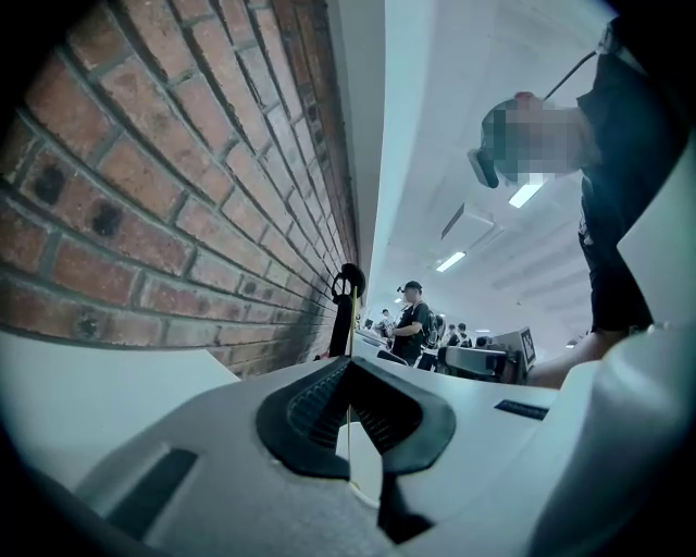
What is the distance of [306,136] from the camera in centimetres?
31.7

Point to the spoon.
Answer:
[353,308]

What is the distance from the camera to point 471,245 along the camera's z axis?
243.0 centimetres

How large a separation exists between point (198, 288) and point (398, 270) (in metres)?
5.132

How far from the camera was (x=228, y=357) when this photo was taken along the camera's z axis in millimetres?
322

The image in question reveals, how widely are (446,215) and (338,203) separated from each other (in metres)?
2.725

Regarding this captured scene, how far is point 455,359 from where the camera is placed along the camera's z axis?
17.3cm

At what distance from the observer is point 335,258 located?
877 millimetres

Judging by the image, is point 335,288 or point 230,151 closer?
point 230,151

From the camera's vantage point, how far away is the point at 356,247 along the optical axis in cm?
125.5

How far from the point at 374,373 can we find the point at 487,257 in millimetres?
4593

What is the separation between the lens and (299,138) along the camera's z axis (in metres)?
0.302

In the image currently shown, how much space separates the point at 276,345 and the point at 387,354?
785mm

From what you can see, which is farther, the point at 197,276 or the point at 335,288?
the point at 335,288

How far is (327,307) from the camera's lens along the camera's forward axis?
3.488ft

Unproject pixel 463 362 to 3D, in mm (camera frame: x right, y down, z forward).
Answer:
(147, 110, 168)

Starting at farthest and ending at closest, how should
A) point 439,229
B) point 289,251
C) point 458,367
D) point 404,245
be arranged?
point 404,245
point 439,229
point 289,251
point 458,367

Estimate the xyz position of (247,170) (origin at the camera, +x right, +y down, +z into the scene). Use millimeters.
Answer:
(-171, -181, 227)
